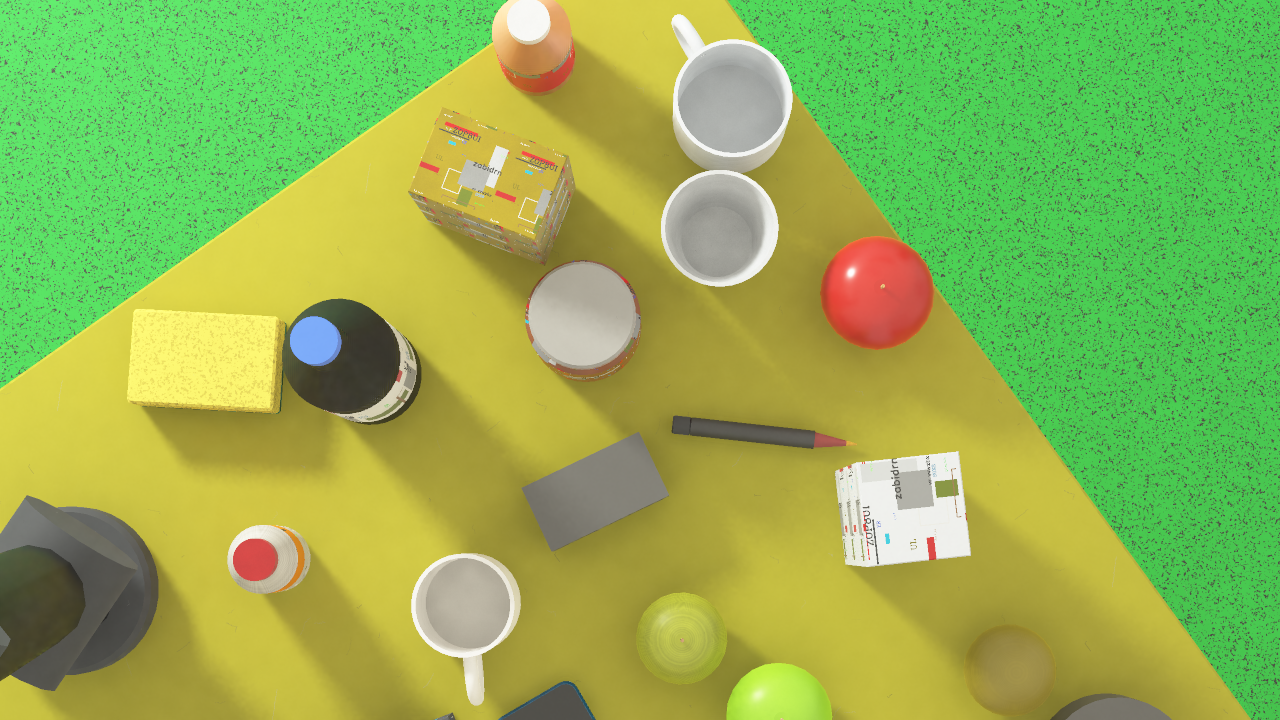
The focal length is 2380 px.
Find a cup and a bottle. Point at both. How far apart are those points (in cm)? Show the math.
Cup: pixel (719, 228), depth: about 179.2 cm
Bottle: pixel (534, 45), depth: about 168.8 cm
Offset in the image plane: about 18.3 cm
Depth offset = 179.2 - 168.8 = 10.4 cm
Distance = sqrt(offset in the image plane^2 + depth offset^2) = sqrt(18.3^2 + 10.4^2) = 21.0 cm
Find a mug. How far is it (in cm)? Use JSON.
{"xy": [466, 611], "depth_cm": 177.1}
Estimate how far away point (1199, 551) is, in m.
2.559
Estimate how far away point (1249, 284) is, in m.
2.580
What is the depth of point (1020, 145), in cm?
259.4
